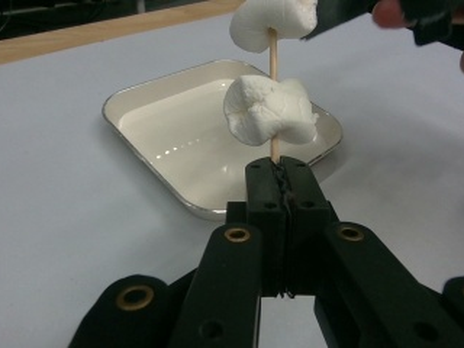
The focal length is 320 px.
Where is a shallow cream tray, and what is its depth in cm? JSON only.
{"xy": [164, 113], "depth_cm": 26.8}
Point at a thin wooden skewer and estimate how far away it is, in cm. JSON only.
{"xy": [271, 31], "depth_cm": 16.5}
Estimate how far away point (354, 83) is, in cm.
34.5
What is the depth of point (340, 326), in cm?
6.6
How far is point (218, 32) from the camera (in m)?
0.396
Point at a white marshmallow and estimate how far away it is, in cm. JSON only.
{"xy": [286, 16], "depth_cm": 15.2}
